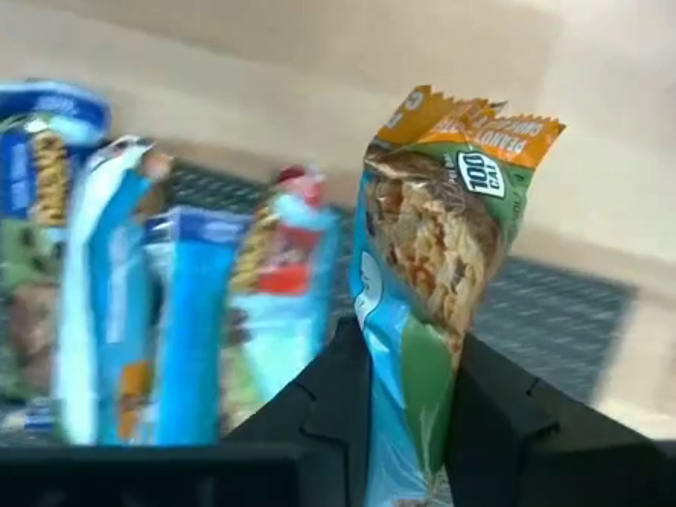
Q: How far off is the granola bar near (x=434, y=247) from whoever took this picture (mm)? Say it as you would aloud.
A: seventy-seven millimetres
Q: Does the point at (x=573, y=227) sit beyond the 300 millimetres mark from the camera?
A: no
Q: Depth to the wrapper near (x=404, y=422), please. [mm] Say it as you would aloud.
A: seventy-seven millimetres
Q: Looking at this photo, what's the depth of the point at (x=133, y=125) (mm)? Say it as you would aloud.
A: one hundred ninety-nine millimetres
Q: Say the depth of the point at (x=612, y=384). [mm] Say it as you would aloud.
A: one hundred eighty-eight millimetres
Q: If I'm looking through this camera, how far away is the point at (x=11, y=370) (mm)? Say it as you would aloud.
A: one hundred eighty-nine millimetres
Q: Of the point at (x=116, y=186) and the point at (x=443, y=283), which one is farther from the camera?
A: the point at (x=116, y=186)
